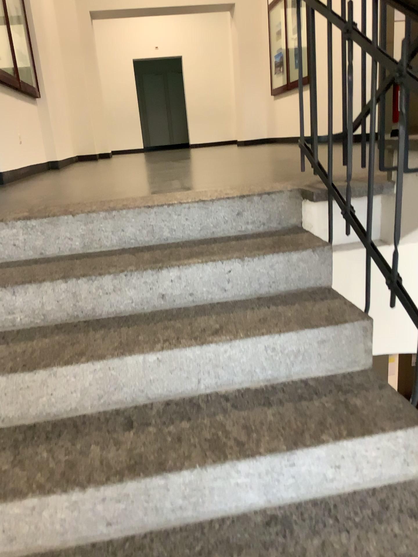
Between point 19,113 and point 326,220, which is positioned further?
point 19,113

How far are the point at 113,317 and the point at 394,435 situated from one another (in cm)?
92

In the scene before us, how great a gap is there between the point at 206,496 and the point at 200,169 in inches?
90.5

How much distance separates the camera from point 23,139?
414 centimetres

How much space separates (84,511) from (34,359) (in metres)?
0.44

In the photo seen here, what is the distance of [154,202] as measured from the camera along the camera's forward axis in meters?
1.83

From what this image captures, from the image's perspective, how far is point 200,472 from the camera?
1.08 meters

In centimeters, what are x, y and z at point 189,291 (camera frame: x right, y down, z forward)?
(-6, 7, 159)

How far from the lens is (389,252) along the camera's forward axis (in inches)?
75.7

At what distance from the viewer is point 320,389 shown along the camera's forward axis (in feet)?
4.39

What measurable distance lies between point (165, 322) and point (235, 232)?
0.53 metres

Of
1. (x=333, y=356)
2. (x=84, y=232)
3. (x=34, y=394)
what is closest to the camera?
(x=34, y=394)

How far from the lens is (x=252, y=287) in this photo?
5.29ft

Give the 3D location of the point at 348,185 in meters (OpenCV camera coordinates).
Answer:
(0.49, -0.30, 1.60)

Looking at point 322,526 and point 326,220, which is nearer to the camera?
point 322,526

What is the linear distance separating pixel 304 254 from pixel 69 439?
0.95m

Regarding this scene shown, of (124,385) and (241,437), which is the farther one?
(124,385)

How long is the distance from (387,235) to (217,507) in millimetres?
1344

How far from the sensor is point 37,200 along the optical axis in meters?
2.17

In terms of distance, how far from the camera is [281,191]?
1.91 m

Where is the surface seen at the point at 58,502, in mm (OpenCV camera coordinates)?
(-338, 522, 1045)

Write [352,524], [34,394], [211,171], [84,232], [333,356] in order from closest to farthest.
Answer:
[352,524] → [34,394] → [333,356] → [84,232] → [211,171]

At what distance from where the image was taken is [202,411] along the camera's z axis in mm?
1282
